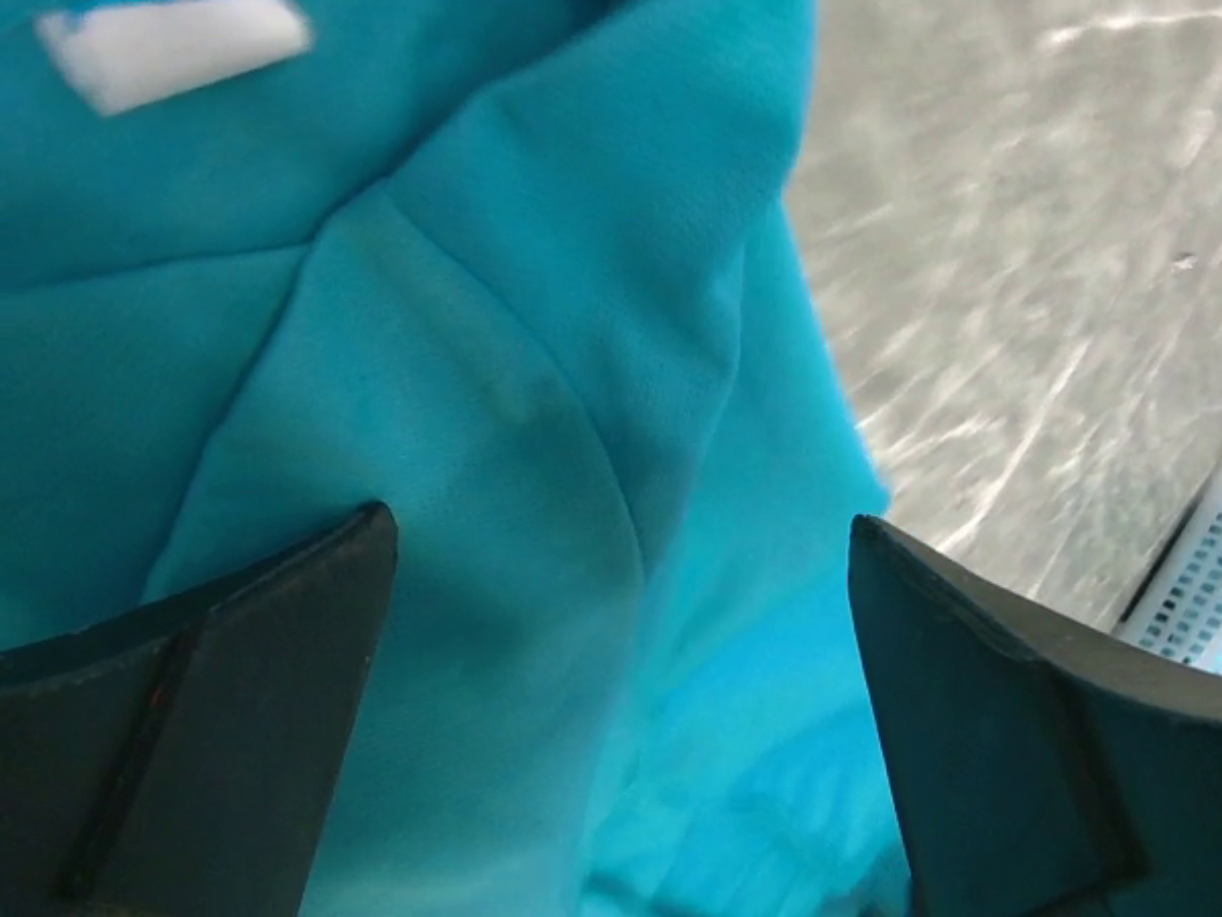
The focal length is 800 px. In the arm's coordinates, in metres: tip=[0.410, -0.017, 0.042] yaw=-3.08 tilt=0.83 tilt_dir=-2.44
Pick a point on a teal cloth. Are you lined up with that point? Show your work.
Teal cloth: at (458, 267)
Going straight down, the gripper lands at: (546, 483)
Offset right in the picture ≈ -0.014 m
Offset up in the picture ≈ 0.047 m
Picture right, in the arm's axes = (cos(yaw), sin(yaw)) = (cos(-3.08), sin(-3.08)) = (-0.998, -0.062)
Picture up, in the arm's axes = (-sin(yaw), cos(yaw)) = (0.062, -0.998)
Move = offset right × picture right + offset up × picture up = -0.014 × (-0.998, -0.062) + 0.047 × (0.062, -0.998) = (0.017, -0.046) m
New position = tip + move = (0.410, -0.017) + (0.017, -0.046) = (0.427, -0.063) m
Distance to move = √(0.017² + (-0.046)²) = 0.049 m
Lined up (within 0.02 m)? 0.049 ≥ 0.02, so no
